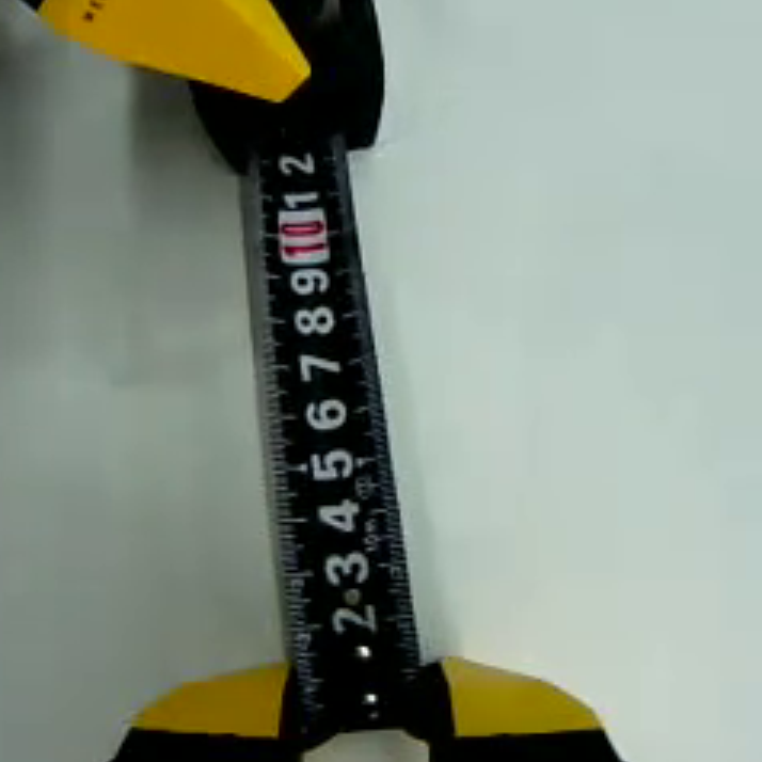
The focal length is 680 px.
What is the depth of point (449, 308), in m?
0.148
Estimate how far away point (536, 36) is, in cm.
17.2
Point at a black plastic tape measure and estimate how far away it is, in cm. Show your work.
Location: (344, 577)
Edge pixels: (266, 447), (384, 433)
Apparent size = √((384 - 266)² + (447 - 433)²) = 119 px
Real size ≈ 2.2 cm
Depth = focal length · real size / apparent size = 680 · 2.2 / 119 = 12.6 cm
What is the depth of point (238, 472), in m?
0.140
